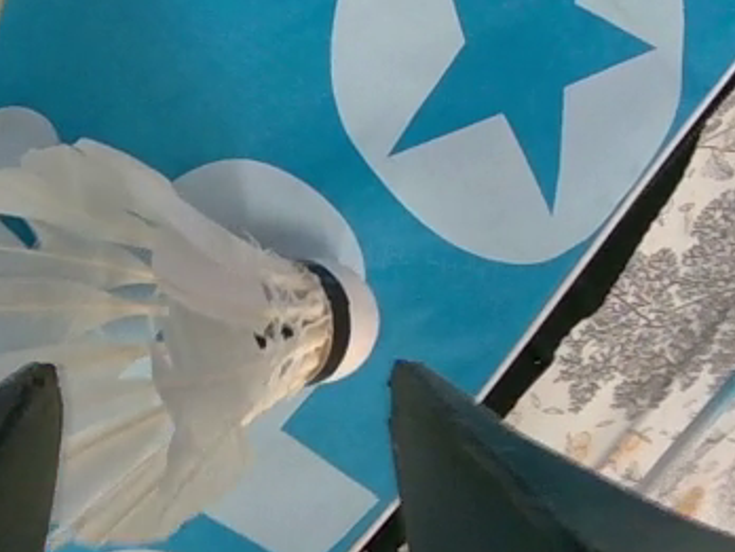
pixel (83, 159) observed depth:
0.16m
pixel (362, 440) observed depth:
0.23m
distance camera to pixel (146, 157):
0.17m
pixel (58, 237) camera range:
0.16m
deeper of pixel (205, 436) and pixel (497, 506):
Pixel (205, 436)
